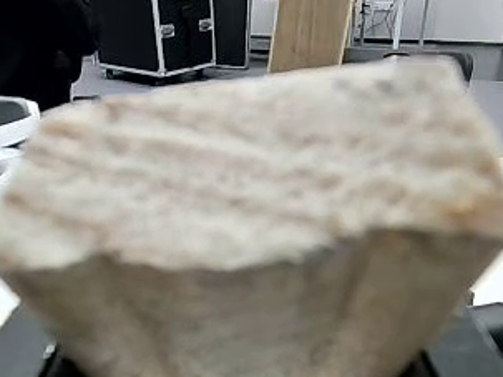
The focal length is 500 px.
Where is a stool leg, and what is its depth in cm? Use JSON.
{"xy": [249, 246], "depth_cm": 4.5}
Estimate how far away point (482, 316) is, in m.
0.273
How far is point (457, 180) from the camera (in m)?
0.045
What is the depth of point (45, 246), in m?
0.048
